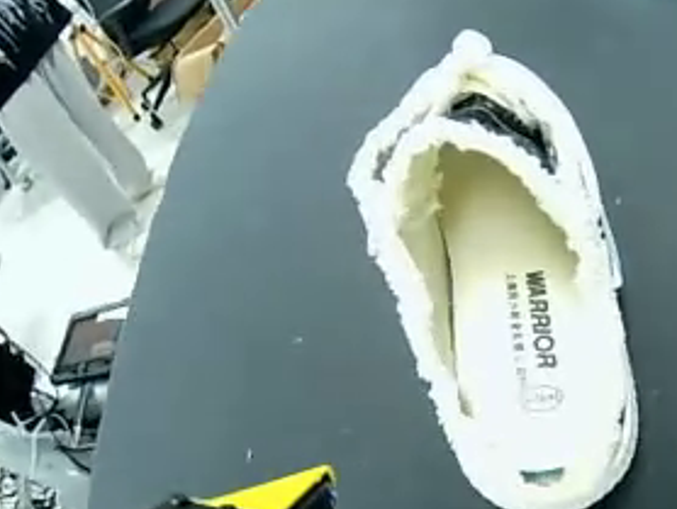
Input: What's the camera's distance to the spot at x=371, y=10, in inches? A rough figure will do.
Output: 20 in
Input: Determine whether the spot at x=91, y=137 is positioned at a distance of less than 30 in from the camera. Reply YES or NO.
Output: NO
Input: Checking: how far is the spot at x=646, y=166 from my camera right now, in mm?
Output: 251 mm
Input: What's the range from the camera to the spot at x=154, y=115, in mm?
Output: 2493 mm
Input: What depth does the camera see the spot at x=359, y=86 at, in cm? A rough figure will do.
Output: 42 cm
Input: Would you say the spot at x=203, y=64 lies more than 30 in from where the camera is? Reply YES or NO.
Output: YES
